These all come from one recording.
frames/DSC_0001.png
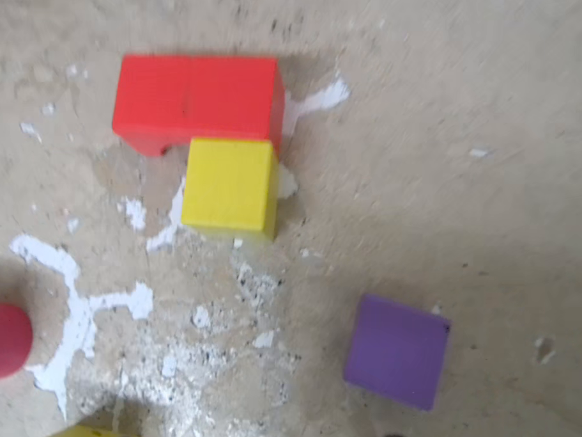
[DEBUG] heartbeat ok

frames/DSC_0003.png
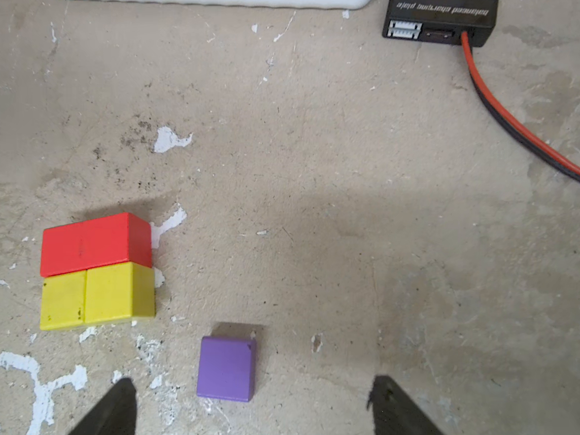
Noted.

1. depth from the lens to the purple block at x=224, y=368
18.5 centimetres
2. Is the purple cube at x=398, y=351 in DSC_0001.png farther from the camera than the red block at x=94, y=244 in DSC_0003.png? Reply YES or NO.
NO
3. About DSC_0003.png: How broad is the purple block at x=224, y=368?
3.2 centimetres
